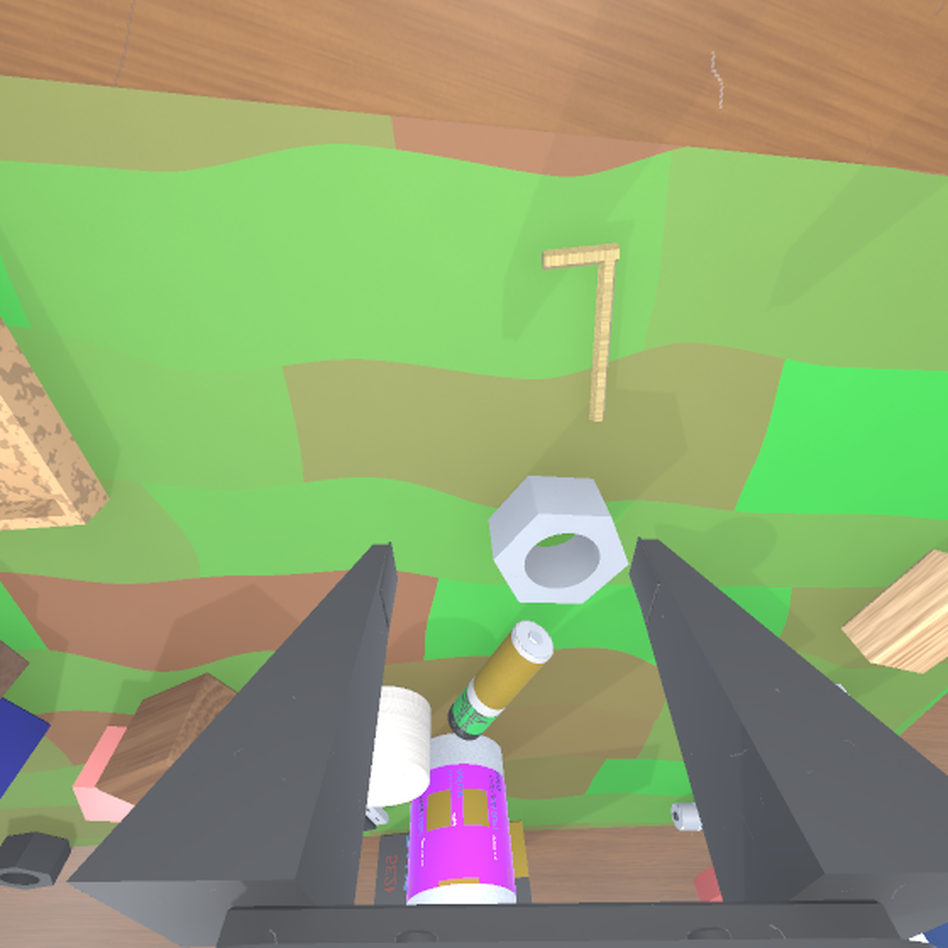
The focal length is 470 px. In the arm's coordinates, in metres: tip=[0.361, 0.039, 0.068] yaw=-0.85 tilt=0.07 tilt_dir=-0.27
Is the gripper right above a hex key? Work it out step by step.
Hex key: pixel (603, 308)
Where the gripper would land: (499, 478)
Gap right in the image ≈ 0.026 m
Gap up in the image ≈ 0.054 m
Image right, in the arm's axes = (cos(yaw), sin(yaw)) = (cos(-0.85), sin(-0.85)) = (0.660, -0.751)
Image up, in the arm's axes = (-sin(yaw), cos(yaw)) = (0.751, 0.660)
Move = gap right × image right + gap up × image up = 0.026 × (0.660, -0.751) + 0.054 × (0.751, 0.660) = (0.058, 0.016) m
New position = tip + move = (0.361, 0.039) + (0.058, 0.016) = (0.419, 0.055) m
Length of the move = √(0.058² + 0.016²) = 0.060 m
Lined up (within 0.02 m)? 0.060 ≥ 0.02, so no
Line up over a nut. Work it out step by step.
Nut: pixel (564, 561)
Where the gripper would land: (499, 478)
Gap right in the image ≈ 0.023 m
Gap up in the image ≈ -0.032 m
Image right, in the arm's axes = (cos(yaw), sin(yaw)) = (cos(-0.85), sin(-0.85)) = (0.660, -0.751)
Image up, in the arm's axes = (-sin(yaw), cos(yaw)) = (0.751, 0.660)
Move = gap right × image right + gap up × image up = 0.023 × (0.660, -0.751) + (-0.032) × (0.751, 0.660) = (-0.009, -0.038) m
New position = tip + move = (0.361, 0.039) + (-0.009, -0.038) = (0.352, 0.001) m
Length of the move = √((-0.009)² + (-0.038)²) = 0.039 m
Lined up already (within 0.02 m)? 0.039 ≥ 0.02, so no
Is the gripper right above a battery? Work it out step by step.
Battery: pixel (500, 679)
Where the gripper would land: (499, 478)
Gap right in the image ≈ -0.001 m
Gap up in the image ≈ -0.089 m
Image right, in the arm's axes = (cos(yaw), sin(yaw)) = (cos(-0.85), sin(-0.85)) = (0.660, -0.751)
Image up, in the arm's axes = (-sin(yaw), cos(yaw)) = (0.751, 0.660)
Move = gap right × image right + gap up × image up = -0.001 × (0.660, -0.751) + (-0.089) × (0.751, 0.660) = (-0.067, -0.058) m
New position = tip + move = (0.361, 0.039) + (-0.067, -0.058) = (0.294, -0.019) m
Length of the move = √((-0.067)² + (-0.058)²) = 0.089 m
Lined up (within 0.02 m)? 0.089 ≥ 0.02, so no
